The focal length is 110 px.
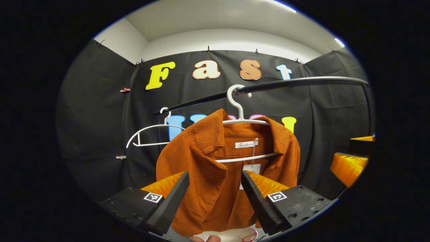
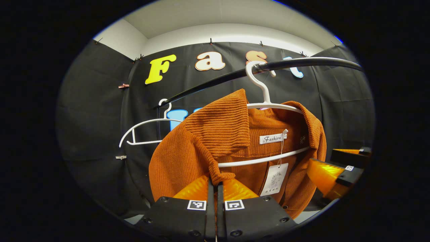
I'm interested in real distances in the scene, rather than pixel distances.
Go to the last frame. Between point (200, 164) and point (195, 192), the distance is 2 inches.
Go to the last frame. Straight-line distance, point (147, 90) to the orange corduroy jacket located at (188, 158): 34 inches.
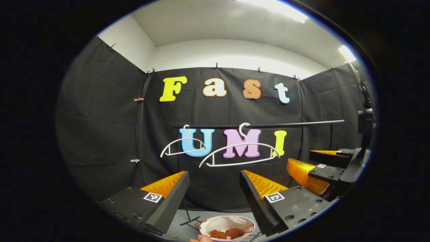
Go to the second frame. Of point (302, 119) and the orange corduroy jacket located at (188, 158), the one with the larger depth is point (302, 119).
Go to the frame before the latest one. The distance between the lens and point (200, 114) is 5 inches.
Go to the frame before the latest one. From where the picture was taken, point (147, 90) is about 28 inches away.
